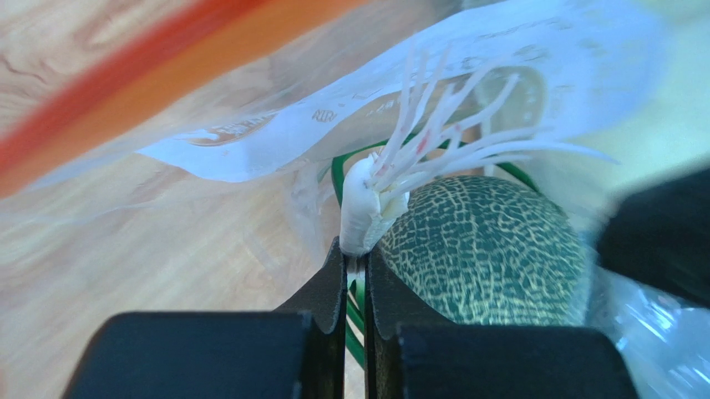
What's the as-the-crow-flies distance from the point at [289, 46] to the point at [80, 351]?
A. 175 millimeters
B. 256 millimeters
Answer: B. 256 millimeters
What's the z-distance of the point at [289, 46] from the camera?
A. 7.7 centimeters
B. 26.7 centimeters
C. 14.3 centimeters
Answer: B. 26.7 centimeters
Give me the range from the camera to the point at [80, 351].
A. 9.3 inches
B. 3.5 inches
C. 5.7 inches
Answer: A. 9.3 inches
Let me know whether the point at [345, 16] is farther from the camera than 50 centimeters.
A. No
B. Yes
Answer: A. No
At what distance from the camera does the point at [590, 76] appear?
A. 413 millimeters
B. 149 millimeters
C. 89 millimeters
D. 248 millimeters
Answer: D. 248 millimeters
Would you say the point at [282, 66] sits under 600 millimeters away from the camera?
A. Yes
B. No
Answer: A. Yes
